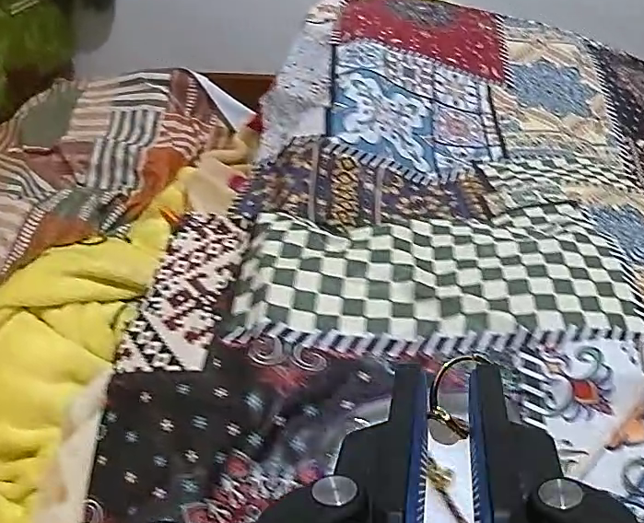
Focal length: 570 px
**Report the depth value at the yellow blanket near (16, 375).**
359 mm

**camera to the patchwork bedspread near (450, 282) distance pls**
351 mm

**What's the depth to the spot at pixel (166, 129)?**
944 mm

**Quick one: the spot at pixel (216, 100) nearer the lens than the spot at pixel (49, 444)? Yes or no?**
no

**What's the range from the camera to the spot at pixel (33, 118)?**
960 mm

